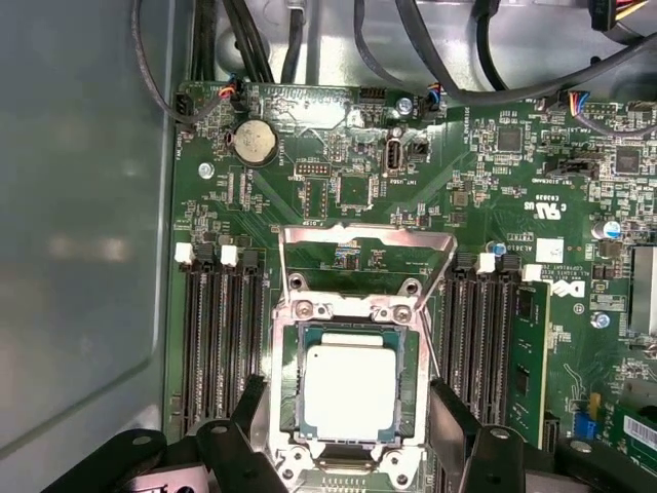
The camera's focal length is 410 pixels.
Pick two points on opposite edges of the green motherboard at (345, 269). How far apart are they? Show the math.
True span ≈ 21.8 cm
Edges: (175, 258), (631, 289)
Span in pixels = √((631 − 175)² + (289 − 258)²) = 457 px
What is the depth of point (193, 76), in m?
0.21
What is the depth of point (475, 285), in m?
0.19
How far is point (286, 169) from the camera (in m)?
0.20
